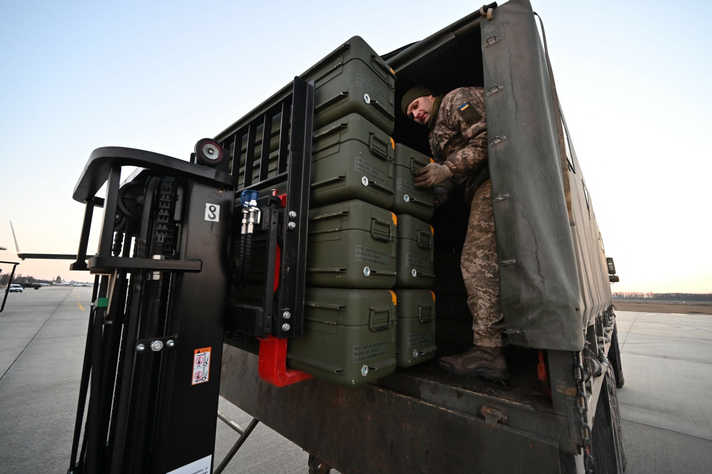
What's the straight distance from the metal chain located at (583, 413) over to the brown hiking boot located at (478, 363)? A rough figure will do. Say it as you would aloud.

fifty-six centimetres

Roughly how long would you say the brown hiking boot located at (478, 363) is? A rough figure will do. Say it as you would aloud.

thirty-four centimetres

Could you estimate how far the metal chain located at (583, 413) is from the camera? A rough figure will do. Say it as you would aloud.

one hundred thirty-six centimetres

